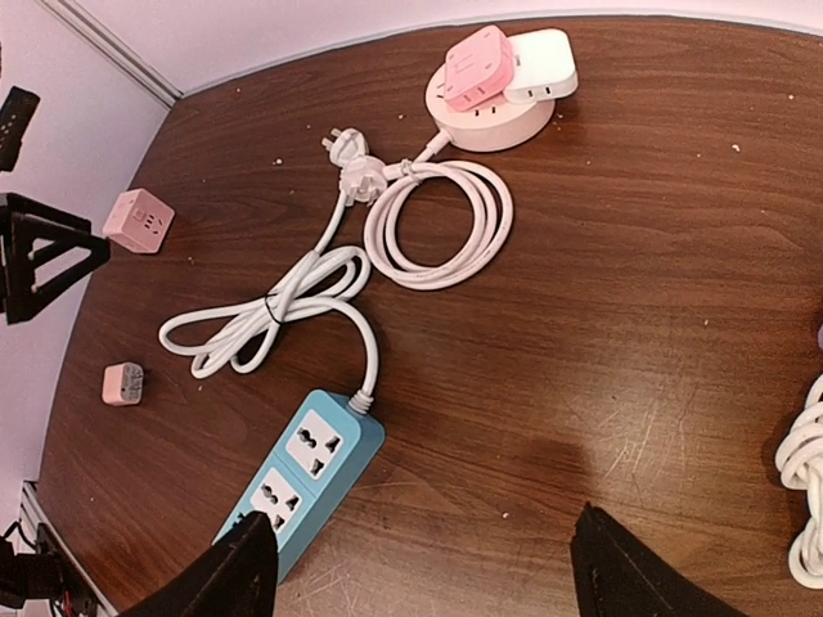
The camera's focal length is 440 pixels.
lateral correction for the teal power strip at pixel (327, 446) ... Left
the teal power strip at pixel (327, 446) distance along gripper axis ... 5.4 inches
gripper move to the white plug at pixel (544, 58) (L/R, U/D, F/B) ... 3.5 inches right, then 5.6 inches up, then 10.1 inches forward
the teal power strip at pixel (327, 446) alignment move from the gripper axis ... 2.3 inches left, then 3.8 inches down
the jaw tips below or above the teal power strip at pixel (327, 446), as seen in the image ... Below
